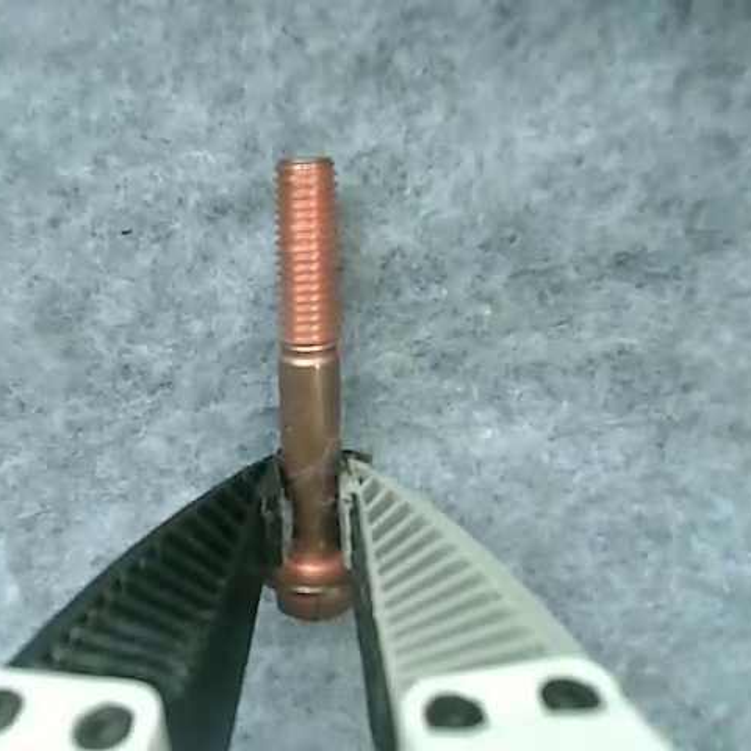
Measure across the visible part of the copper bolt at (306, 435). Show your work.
Physical size ≈ 7.5 cm
Edges: (295, 161), (314, 619)
Size in the image = sqrt((314 - 295)^2 + (619 - 161)^2) = 458 px
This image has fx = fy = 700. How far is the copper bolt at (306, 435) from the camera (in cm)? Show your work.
Distance from the camera = focal length * physical size / size in the image = 700 * 7.5 / 458 = 11.5 cm
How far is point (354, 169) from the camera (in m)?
0.115
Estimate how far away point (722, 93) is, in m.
0.106
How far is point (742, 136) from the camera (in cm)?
10.7
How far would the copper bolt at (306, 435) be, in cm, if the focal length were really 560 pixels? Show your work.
Distance from the camera = focal length * physical size / size in the image = 560 * 7.5 / 458 = 9.2 cm
